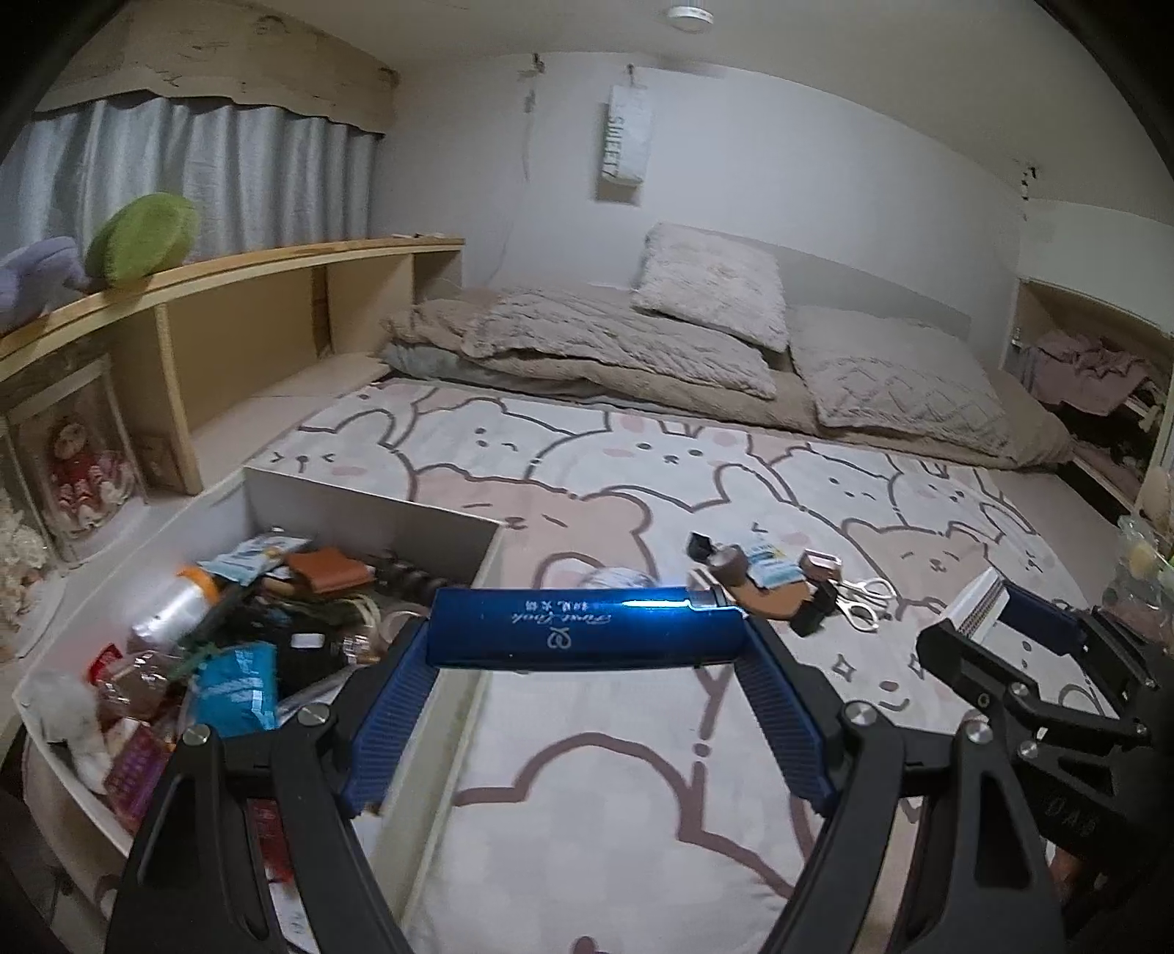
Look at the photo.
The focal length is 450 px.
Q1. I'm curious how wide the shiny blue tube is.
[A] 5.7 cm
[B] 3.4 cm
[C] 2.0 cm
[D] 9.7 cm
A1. C

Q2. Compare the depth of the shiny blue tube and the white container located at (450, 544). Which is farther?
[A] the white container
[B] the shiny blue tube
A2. A

